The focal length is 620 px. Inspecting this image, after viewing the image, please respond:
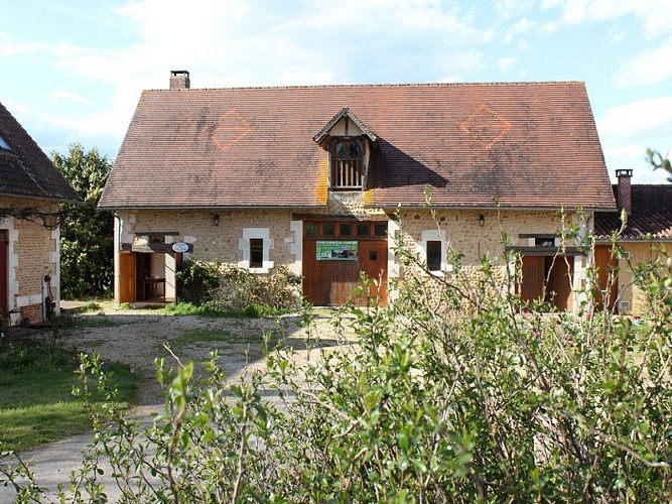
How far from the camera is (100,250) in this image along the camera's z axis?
1981 cm

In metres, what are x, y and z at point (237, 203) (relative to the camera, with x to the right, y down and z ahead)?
(-2.45, -1.21, 15.40)

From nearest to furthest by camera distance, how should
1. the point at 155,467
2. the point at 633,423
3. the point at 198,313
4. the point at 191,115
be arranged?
the point at 633,423
the point at 155,467
the point at 198,313
the point at 191,115

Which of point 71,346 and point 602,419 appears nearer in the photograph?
point 602,419

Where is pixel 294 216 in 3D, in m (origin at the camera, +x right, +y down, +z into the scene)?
(-1.04, -0.90, 15.59)

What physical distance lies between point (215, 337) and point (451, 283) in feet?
30.0

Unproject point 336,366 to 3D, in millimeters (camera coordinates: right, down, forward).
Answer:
(0, 591, 3207)

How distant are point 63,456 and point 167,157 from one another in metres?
12.4

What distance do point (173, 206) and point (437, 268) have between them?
6.79 meters

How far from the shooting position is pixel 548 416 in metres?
2.47

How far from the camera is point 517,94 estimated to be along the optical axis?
17.3 metres

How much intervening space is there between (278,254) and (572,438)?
13.5m

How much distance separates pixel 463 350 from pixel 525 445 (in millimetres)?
460

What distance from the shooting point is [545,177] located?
607 inches

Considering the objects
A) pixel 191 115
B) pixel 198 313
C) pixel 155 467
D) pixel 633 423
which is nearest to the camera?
pixel 633 423

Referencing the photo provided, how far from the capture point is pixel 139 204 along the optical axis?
51.4ft

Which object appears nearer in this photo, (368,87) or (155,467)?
(155,467)

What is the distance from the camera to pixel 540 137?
639 inches

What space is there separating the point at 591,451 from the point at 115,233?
617 inches

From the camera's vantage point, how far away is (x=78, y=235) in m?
19.7

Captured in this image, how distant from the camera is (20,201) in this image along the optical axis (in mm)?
12094

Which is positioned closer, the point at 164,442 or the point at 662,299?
the point at 662,299

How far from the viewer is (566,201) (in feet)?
48.5
